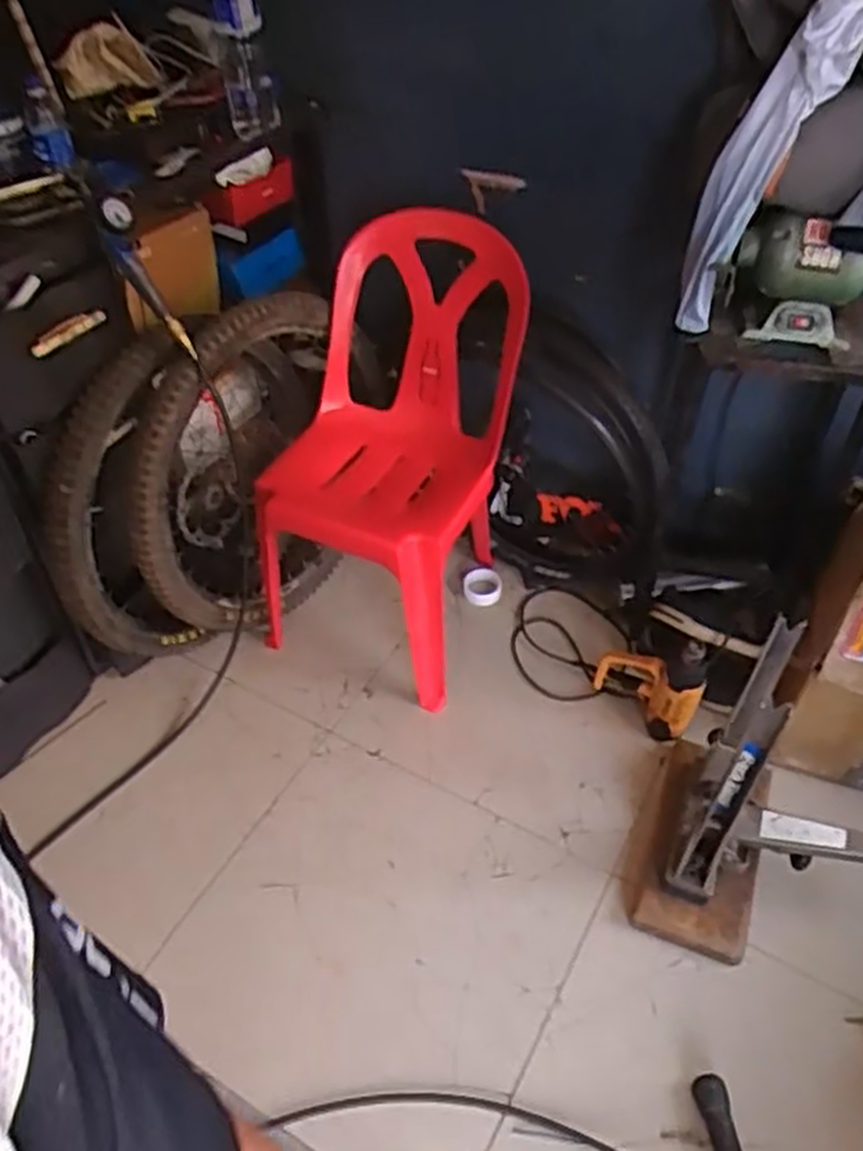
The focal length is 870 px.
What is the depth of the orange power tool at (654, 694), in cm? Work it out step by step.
Edge pixels: (592, 686), (705, 686)
True size across the view ≈ 21.5 cm
Size in the image = 705 − 592 = 113 px
Depth = focal length × true size ÷ size in the image = 870 × 21.5 ÷ 113 = 165.5 cm
